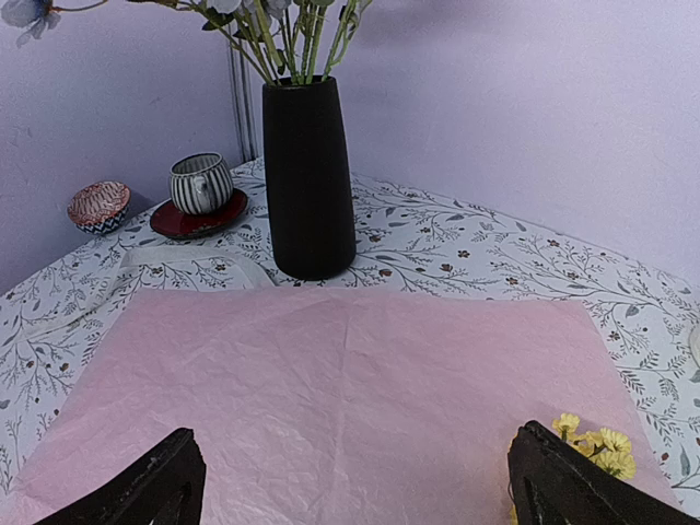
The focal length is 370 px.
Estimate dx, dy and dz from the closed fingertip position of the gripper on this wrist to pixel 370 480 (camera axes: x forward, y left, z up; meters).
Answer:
(0.136, -0.012, -0.102)

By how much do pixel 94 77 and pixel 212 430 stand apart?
1.911 feet

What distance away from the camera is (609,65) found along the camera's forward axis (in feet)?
1.123

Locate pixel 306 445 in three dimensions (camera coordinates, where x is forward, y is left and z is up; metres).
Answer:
(0.254, 0.034, -0.138)

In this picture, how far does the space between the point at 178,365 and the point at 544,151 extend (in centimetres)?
51.7

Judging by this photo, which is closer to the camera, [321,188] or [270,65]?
[270,65]

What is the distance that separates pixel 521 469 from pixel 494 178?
49.9 centimetres

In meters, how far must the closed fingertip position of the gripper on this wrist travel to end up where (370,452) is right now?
0.179

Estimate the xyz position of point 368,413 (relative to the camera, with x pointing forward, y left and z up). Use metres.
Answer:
(0.277, -0.013, -0.121)

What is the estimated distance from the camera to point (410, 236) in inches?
19.40

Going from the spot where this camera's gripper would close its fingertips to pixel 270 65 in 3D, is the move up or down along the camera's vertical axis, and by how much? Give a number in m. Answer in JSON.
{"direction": "up", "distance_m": 0.233}

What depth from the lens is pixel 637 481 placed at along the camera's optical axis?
0.196 m

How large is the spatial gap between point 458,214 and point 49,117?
674 mm

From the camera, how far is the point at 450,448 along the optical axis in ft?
0.810

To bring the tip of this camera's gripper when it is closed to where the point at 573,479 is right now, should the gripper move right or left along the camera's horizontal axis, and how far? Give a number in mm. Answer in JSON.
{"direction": "right", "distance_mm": 48}

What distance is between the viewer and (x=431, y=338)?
342mm

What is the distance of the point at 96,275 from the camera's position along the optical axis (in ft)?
1.425

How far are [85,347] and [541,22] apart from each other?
667 millimetres

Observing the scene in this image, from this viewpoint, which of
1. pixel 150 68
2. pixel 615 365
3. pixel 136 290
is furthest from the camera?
pixel 150 68

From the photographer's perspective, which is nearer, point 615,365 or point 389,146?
point 615,365

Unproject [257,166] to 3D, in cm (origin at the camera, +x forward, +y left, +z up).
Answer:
(72.5, 19.1, 19.0)

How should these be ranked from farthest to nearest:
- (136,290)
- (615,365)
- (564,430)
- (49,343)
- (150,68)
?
(150,68) > (136,290) > (49,343) > (615,365) > (564,430)

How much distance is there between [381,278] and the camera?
41.9cm

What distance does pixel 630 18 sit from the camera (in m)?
0.294

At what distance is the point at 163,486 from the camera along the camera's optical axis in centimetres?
7.2

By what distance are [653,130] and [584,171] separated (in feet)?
0.382
